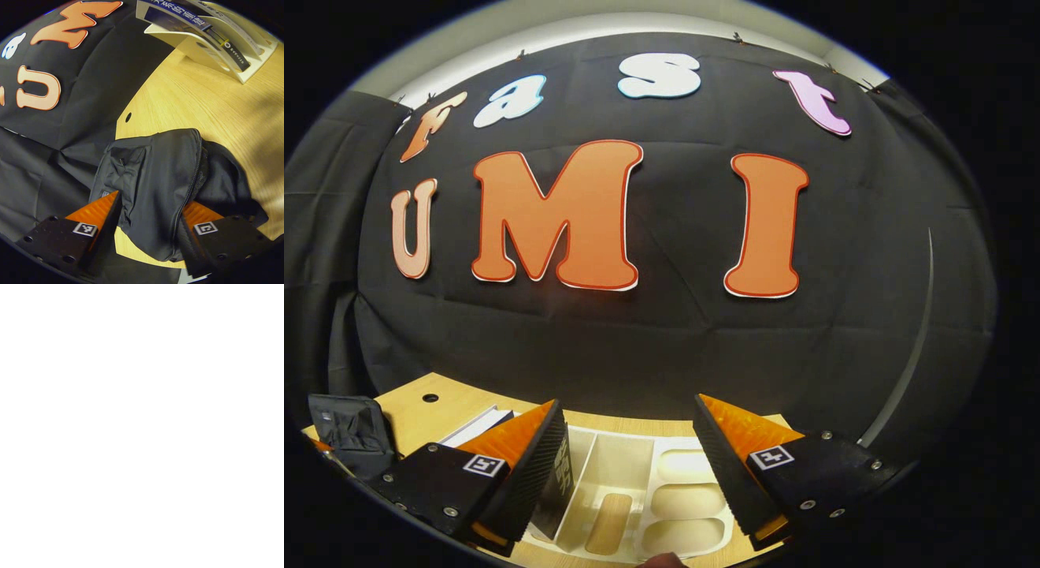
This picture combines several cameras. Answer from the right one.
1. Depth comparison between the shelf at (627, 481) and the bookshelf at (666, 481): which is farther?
The shelf is further.
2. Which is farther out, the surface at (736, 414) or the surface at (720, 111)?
It's the surface at (720, 111).
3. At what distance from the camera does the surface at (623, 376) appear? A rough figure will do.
Approximately 485 mm.
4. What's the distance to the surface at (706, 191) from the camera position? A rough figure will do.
394 mm.
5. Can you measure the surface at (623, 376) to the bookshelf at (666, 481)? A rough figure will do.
~304 mm
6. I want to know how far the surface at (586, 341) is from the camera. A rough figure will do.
I'd estimate 463 mm.
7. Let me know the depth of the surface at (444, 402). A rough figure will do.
About 406 mm from the camera.
